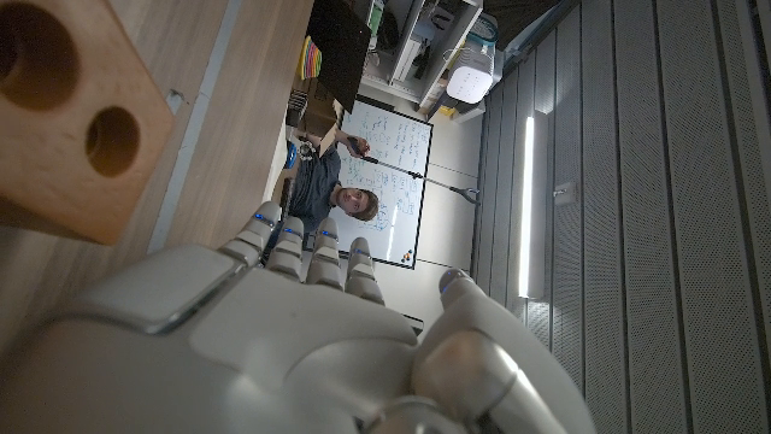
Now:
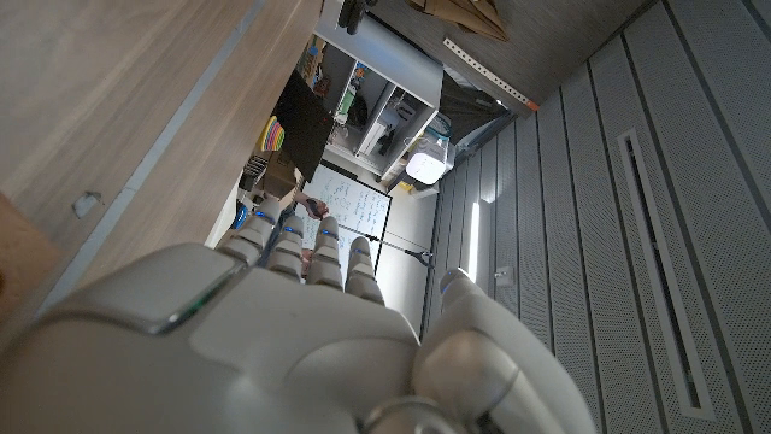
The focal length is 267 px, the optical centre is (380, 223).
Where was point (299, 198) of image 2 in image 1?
[340, 136]
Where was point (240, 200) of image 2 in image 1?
[288, 139]
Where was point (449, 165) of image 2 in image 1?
[497, 77]
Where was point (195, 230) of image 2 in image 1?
[260, 158]
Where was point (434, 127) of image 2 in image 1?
[477, 32]
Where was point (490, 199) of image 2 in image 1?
[548, 109]
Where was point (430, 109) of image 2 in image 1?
[472, 7]
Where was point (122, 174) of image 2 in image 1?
[195, 75]
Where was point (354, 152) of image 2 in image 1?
[388, 80]
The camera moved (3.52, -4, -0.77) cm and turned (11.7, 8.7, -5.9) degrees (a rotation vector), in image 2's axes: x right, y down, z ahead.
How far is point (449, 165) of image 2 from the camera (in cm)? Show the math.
Match in image 1: (497, 77)
Lens distortion: small, but non-square pixels can throw off triangulation
Depth ≈ 247.0 cm
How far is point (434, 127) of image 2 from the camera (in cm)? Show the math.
Match in image 1: (477, 32)
Lens distortion: small, but non-square pixels can throw off triangulation
Depth ≈ 228.4 cm
